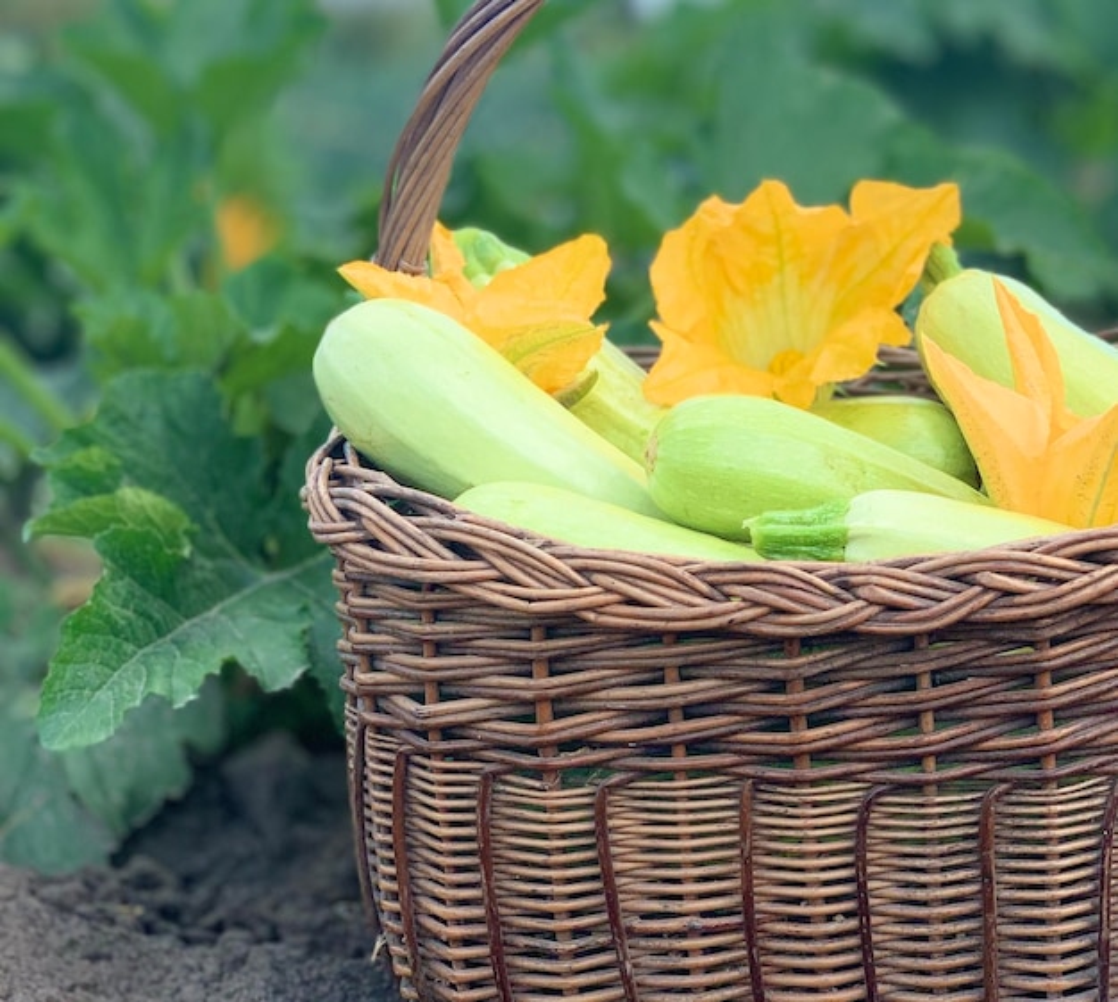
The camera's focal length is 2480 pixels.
How much length does the yellow squash blossom at x=788, y=288 have (millimeters)? Answer in JSON. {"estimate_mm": 156}
Can you estimate how far the yellow squash blossom at x=788, y=288 is from the large green leaf at x=172, y=558 (millimeters)? Answer in JSON. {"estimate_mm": 295}
Estimate the green zucchini at x=456, y=409's real width, not how big it looks in the image. Answer in millimeters. Answer in JSON. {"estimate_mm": 64}
